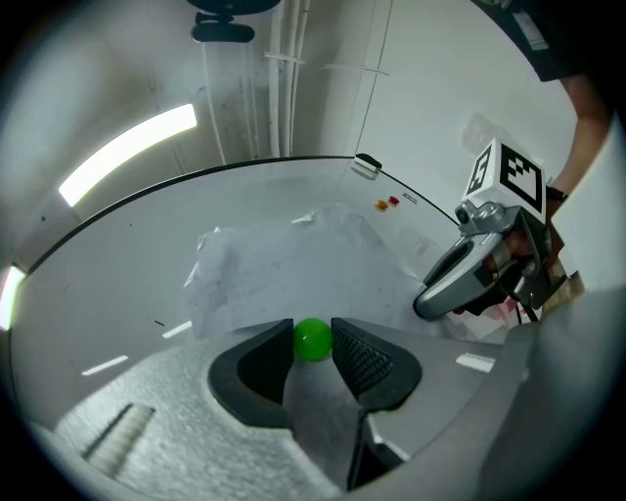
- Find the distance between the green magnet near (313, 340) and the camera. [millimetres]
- Looks like 104 mm.
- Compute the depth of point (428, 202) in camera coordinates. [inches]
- 20.8 in from the camera.
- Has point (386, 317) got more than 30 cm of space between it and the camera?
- no
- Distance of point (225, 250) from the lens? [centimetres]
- Maybe 15.1 cm.
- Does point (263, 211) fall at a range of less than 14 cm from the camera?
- no
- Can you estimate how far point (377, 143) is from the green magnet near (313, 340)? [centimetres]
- Roughly 175.3 cm in a straight line.
